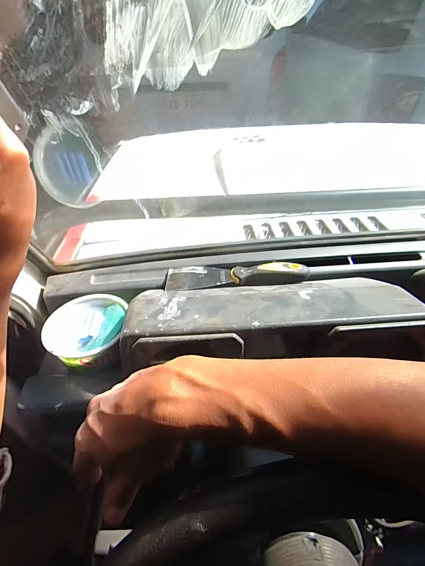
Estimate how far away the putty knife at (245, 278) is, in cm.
45.2
